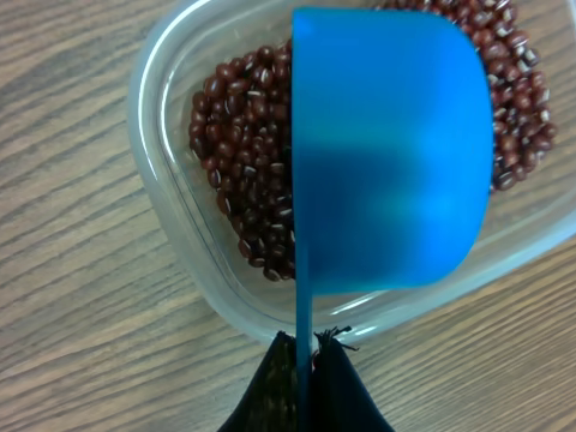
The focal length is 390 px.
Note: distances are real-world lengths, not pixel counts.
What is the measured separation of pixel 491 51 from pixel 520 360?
0.567 ft

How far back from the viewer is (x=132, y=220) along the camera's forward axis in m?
0.185

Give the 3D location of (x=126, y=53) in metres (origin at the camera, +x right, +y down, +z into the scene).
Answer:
(-0.071, -0.072, 0.175)

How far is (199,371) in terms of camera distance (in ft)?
0.650

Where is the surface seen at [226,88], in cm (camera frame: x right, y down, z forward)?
(-2.2, -4.7, 14.4)

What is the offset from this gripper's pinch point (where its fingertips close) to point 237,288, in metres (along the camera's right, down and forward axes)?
(-0.032, 0.001, 0.099)

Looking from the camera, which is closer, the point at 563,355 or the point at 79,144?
the point at 79,144

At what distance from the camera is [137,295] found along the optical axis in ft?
0.624

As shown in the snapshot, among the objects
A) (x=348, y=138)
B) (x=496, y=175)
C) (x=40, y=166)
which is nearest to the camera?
(x=348, y=138)

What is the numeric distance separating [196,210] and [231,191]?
0.043 m

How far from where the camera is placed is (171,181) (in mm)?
184

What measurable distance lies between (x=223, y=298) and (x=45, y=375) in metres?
0.090

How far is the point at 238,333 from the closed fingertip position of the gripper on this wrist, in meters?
0.110

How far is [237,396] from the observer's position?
20.2cm

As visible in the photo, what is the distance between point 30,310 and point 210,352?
0.275ft

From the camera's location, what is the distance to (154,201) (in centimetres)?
18.5

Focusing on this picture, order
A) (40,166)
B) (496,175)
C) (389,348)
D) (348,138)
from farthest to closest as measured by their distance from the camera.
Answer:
(389,348) → (40,166) → (496,175) → (348,138)

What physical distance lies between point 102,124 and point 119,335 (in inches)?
3.89

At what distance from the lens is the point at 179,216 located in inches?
7.36

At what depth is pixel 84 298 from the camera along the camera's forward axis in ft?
0.617

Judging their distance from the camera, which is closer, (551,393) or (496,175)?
(496,175)

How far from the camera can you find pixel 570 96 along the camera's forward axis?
19.7 centimetres

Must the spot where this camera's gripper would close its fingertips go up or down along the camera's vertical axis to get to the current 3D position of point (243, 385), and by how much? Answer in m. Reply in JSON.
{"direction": "down", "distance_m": 0.053}

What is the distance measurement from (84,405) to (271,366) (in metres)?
0.166

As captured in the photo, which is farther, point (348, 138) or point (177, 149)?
point (177, 149)

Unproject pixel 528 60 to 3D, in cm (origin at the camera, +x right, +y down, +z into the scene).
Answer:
(9.6, -6.2, 14.7)

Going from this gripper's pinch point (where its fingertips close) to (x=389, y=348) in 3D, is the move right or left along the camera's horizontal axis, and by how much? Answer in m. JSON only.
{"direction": "right", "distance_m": 0.048}
